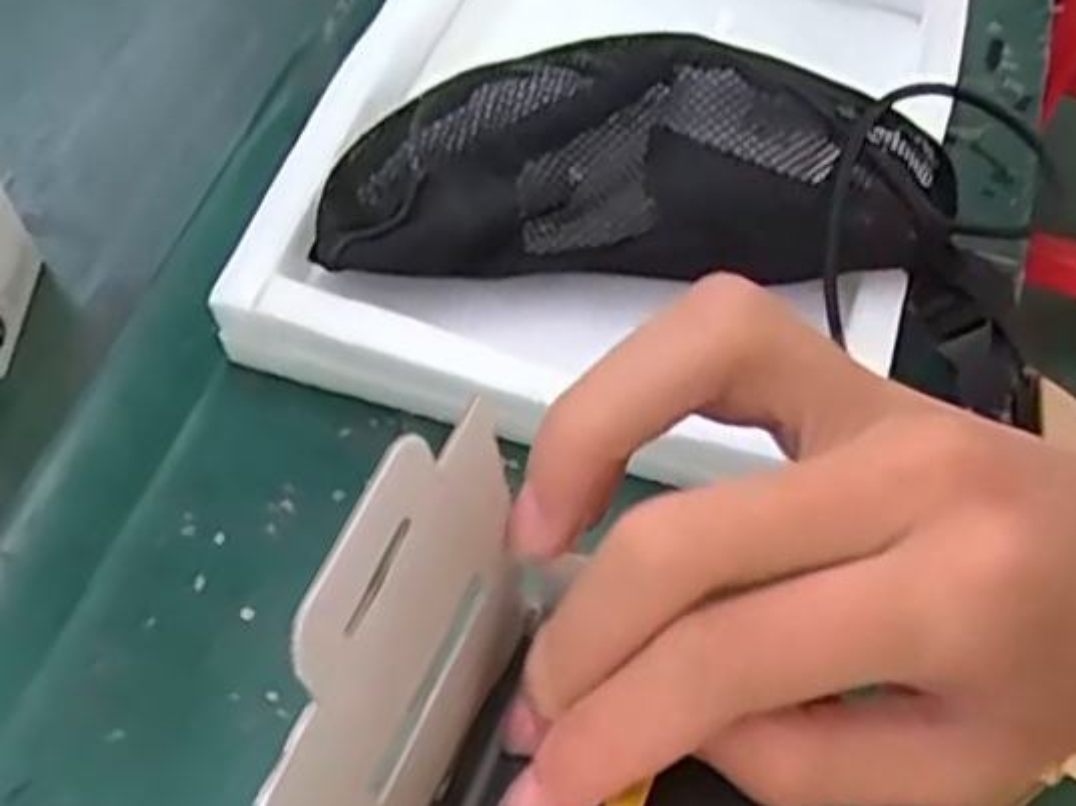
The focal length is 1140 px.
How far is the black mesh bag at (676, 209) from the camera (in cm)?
50.9
